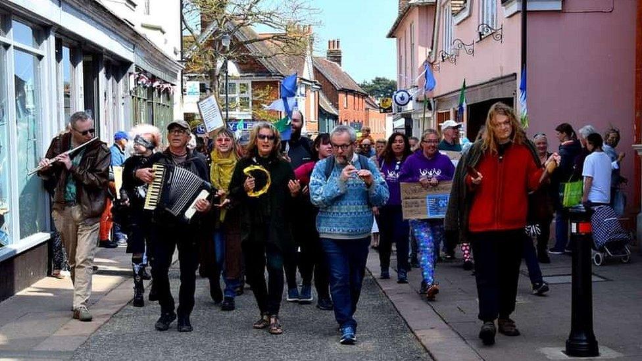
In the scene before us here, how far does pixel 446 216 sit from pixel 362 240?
71cm

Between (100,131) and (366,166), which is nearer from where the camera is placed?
(366,166)

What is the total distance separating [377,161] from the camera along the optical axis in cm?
1297

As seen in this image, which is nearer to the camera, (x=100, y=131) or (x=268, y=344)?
(x=268, y=344)

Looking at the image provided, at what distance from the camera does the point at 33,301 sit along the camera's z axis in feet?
32.6

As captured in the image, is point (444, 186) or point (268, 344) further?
point (444, 186)

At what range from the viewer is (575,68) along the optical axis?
52.2ft

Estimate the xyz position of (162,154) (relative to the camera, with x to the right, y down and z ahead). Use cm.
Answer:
(-136, -22, 831)

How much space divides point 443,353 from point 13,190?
18.8 feet

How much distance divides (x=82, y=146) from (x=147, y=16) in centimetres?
1432

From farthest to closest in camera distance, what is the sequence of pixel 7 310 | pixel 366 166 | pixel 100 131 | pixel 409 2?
1. pixel 409 2
2. pixel 100 131
3. pixel 7 310
4. pixel 366 166

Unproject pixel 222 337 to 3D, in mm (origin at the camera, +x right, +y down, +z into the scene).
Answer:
(-829, 1325, 8195)

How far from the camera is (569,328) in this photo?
8.05m

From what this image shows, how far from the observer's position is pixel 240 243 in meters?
9.27

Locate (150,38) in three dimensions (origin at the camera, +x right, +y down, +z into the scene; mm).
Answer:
(-3944, -3295, 22547)

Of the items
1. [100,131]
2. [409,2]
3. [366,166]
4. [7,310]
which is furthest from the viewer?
[409,2]

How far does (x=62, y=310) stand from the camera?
945 centimetres

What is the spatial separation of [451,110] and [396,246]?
15947 millimetres

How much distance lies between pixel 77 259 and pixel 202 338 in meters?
1.49

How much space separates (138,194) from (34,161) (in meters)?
3.91

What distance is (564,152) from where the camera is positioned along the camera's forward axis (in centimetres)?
1280

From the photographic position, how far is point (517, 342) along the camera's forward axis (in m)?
7.54

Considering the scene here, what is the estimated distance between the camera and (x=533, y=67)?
628 inches
